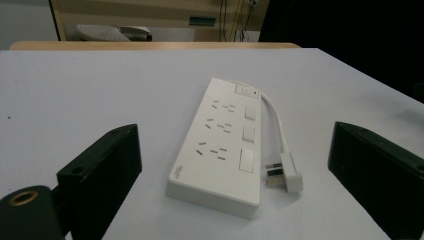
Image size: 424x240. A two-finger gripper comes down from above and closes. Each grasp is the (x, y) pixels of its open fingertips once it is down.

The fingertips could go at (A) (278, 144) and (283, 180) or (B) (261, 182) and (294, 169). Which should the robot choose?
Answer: B

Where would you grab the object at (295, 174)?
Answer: [[256, 184], [305, 177]]

